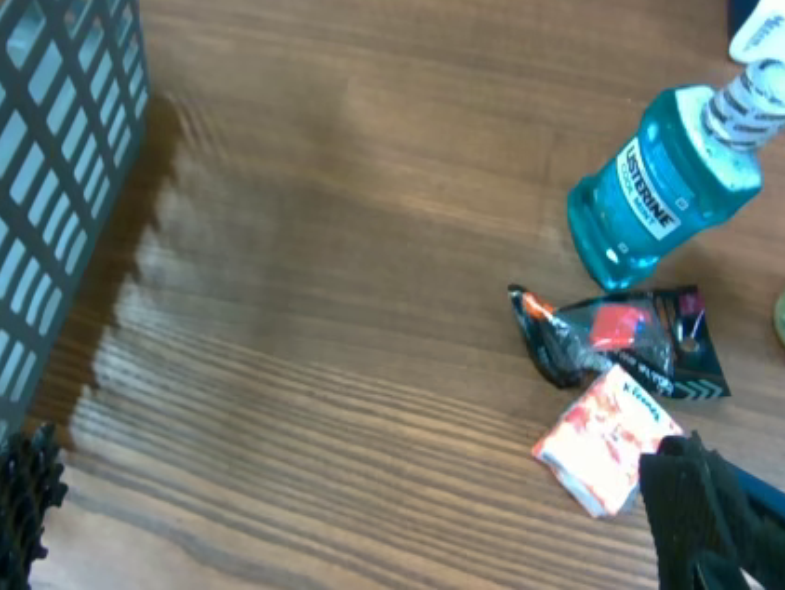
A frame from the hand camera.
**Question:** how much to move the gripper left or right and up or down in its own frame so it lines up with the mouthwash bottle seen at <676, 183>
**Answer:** Right 17.3 centimetres, down 3.2 centimetres.

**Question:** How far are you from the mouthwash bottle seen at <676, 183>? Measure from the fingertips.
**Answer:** 29.1 centimetres.

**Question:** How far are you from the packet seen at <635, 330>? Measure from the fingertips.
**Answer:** 33.4 centimetres.

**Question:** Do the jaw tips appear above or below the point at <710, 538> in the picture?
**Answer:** Above.

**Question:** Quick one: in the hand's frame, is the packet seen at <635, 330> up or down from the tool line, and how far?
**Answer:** Down 13.4 centimetres.

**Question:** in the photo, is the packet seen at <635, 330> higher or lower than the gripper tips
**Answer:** Higher.

